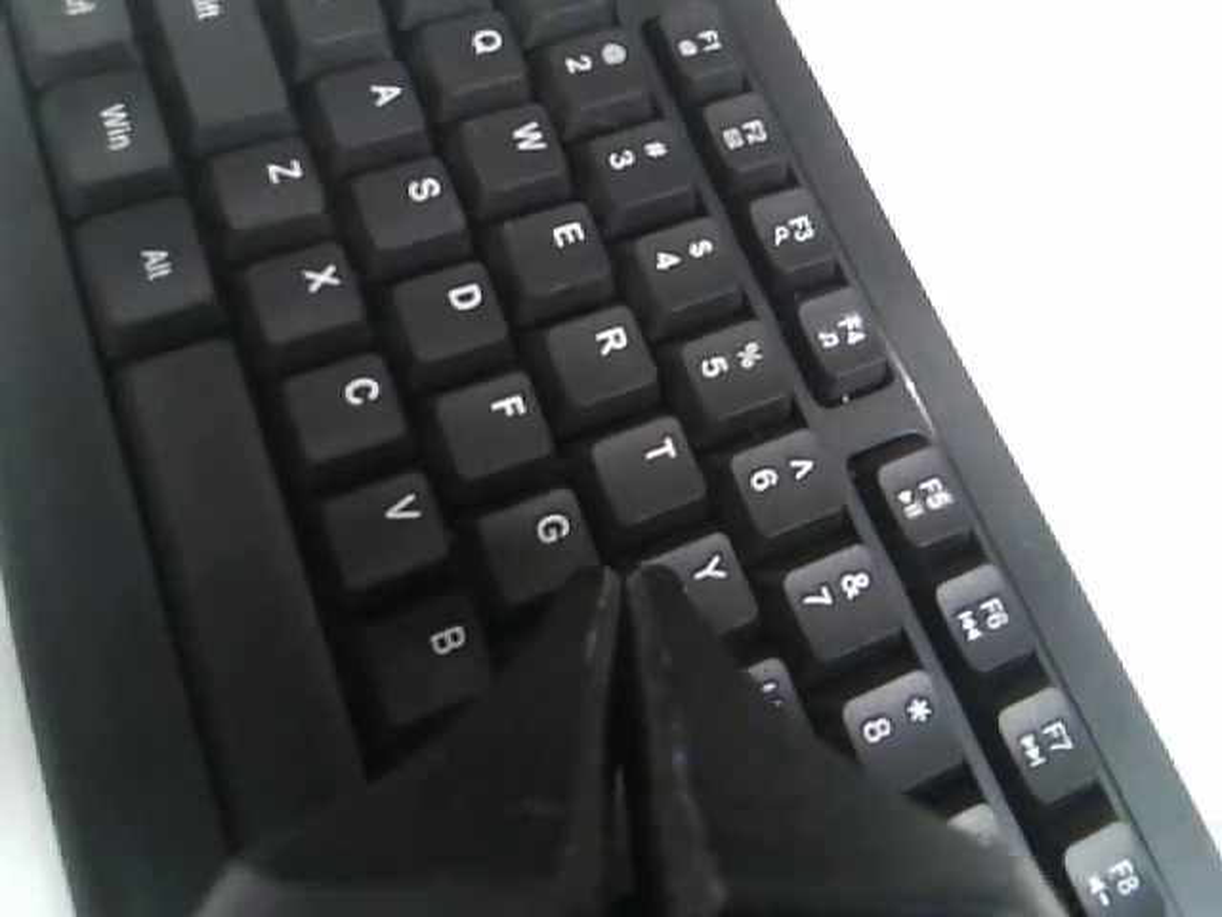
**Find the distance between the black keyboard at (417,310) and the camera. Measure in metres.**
0.140 m.

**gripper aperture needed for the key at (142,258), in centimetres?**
1.7 cm.

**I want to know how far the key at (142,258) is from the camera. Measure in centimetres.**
13.7 cm.

